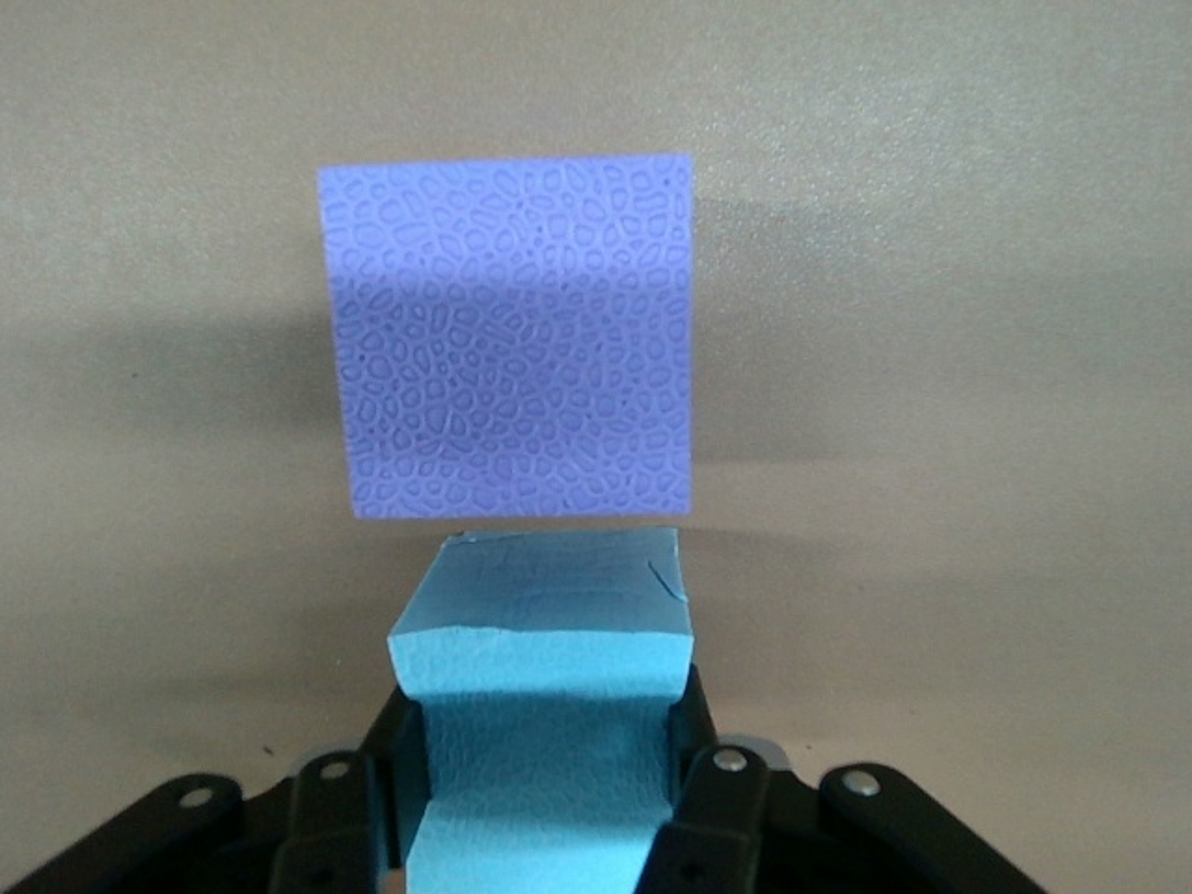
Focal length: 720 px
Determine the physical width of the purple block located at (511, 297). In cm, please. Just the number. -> 5.8
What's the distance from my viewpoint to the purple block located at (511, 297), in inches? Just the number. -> 4.5
